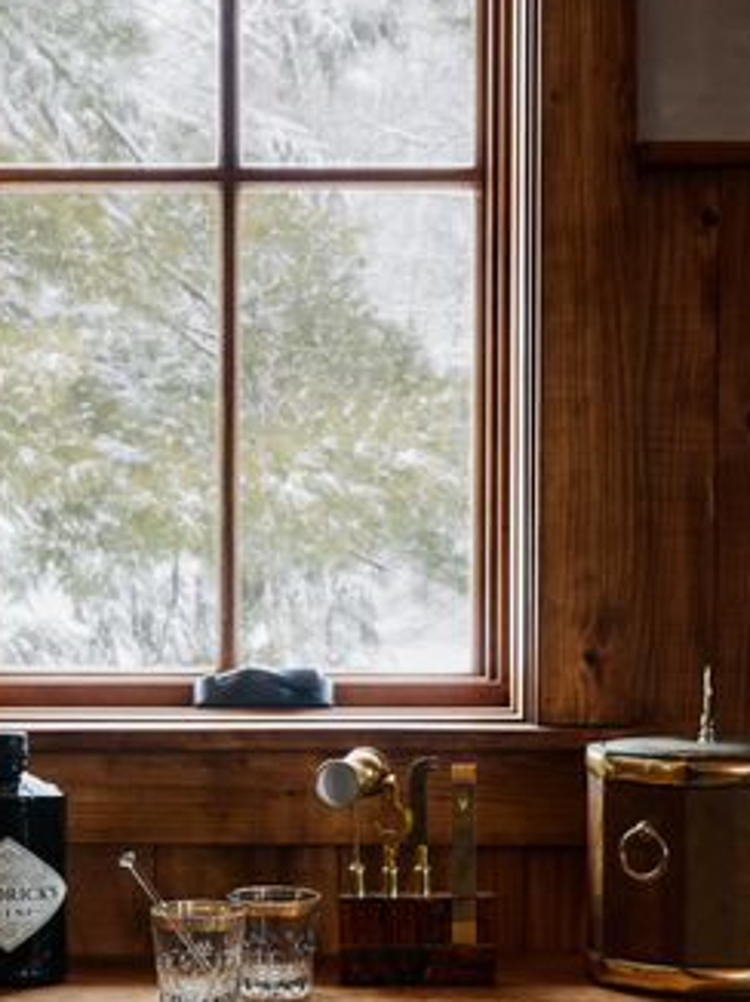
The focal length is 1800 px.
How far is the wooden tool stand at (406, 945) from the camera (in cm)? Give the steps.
Edge pixels: (336, 951), (495, 952)
Actual size: about 17.5 cm
Size in pixels = sqrt((495 - 336)^2 + (952 - 951)^2) = 159 px
Depth = focal length * actual size / size in pixels = 1800 * 17.5 / 159 = 198.1 cm
